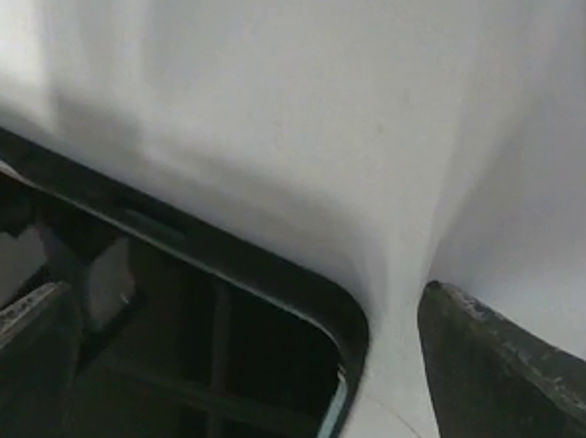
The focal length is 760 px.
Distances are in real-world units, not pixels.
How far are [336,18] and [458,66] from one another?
2.4cm

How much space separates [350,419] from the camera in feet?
0.584

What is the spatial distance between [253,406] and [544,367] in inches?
3.30

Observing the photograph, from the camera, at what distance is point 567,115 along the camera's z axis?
0.421 feet

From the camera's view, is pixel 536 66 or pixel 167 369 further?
pixel 167 369

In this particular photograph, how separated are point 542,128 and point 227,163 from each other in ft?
0.211

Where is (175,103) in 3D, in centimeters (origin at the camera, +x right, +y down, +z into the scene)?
(-2.5, -2.5, 16.2)

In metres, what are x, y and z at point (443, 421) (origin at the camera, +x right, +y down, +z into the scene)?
(0.027, 0.036, 0.138)

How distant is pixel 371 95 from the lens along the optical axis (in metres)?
0.142

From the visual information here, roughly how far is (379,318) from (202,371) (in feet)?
0.138

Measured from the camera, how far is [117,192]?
16.9 cm

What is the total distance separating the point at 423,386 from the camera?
0.540 feet

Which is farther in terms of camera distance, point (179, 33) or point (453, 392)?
point (179, 33)

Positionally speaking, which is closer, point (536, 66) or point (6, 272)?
point (536, 66)

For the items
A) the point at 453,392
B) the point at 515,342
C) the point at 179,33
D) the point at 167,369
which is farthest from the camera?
the point at 167,369

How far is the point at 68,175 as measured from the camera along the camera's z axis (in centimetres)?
17.1

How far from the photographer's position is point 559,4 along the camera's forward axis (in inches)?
4.79

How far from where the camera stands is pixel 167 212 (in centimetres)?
16.6

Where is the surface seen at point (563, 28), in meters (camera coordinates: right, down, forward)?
(0.043, -0.030, 0.123)

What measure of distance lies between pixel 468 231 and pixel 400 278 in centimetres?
1.8

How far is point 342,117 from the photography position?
14.6 centimetres

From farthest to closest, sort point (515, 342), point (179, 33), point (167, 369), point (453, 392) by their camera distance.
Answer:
point (167, 369) > point (179, 33) > point (453, 392) > point (515, 342)

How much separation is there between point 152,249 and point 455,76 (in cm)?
7.2
